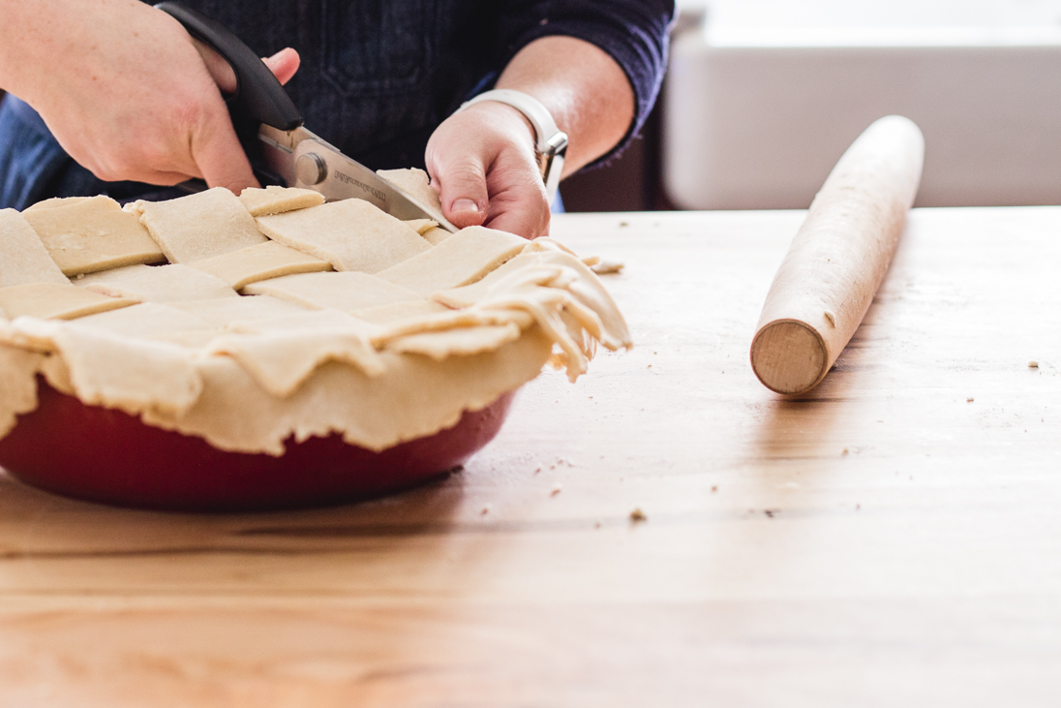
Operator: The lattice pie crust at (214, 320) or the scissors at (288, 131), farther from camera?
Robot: scissors
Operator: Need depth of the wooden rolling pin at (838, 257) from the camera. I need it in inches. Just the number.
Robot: 31.6
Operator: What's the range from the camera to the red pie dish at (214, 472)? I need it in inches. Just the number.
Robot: 23.8
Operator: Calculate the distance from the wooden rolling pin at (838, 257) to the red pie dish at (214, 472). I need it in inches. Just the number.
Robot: 13.2
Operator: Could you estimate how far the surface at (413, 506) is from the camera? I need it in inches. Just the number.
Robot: 25.1
